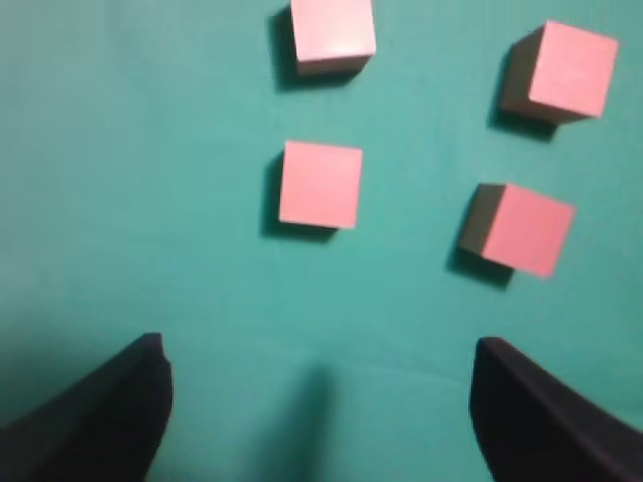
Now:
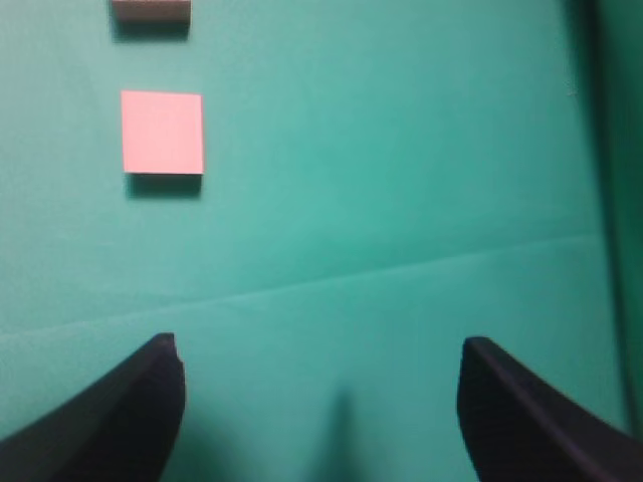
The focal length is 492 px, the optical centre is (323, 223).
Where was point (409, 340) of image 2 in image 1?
out of view
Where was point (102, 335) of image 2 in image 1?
[376, 383]
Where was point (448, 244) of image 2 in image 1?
out of view
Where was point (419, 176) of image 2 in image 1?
out of view
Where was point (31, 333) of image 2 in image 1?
[322, 359]
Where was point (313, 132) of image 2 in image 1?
[626, 259]
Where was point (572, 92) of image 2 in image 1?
out of view
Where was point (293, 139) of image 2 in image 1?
[605, 260]
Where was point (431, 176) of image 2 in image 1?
out of view
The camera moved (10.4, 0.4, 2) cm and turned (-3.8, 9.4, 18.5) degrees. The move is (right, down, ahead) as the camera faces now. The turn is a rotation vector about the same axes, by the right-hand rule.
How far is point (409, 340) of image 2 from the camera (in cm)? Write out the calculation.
Match in image 1: out of view, so can't triangulate
Estimated depth ≈ 26.2 cm
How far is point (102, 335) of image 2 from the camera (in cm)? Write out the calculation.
Match in image 1: (376, 383)
Lens distortion: small
Without the rotation = (376, 383) rotated by (3.8, -9.4, -18.5) degrees = (338, 335)
Shift in x = 338 − 102 = 236 px
Pixels from centre = 338 − 323 = 15 px
Depth = (focal length × move right − pixels from centre × move ahead) / shift = (492 × 10.4 − 15 × 2) / 236 = (5116.8 − 30) / 236 = 5086.8 / 236 = 21.6 cm
